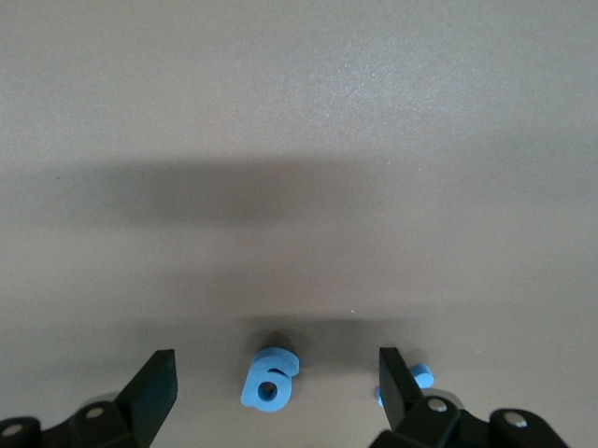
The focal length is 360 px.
Would the point at (86, 87) be farther from the viewpoint than the point at (413, 353)?
(A) Yes
(B) No
=> B
So how far away from us is the point at (31, 133) in this picture?
(A) 10.8 in
(B) 2.1 in
(C) 6.2 in
(D) 3.6 in
=> C
how far away is the point at (45, 125) from the camera in this shot
(A) 11.4 in
(B) 21.1 in
(C) 6.2 in
(D) 3.3 in
=> C
At what distance from the camera does the point at (428, 230) appear?
(A) 3.0 in
(B) 6.5 in
=> B
How far is the point at (170, 29) from where the picture was taken?
(A) 5.8 in
(B) 3.8 in
(C) 8.8 in
(D) 13.5 in
=> A
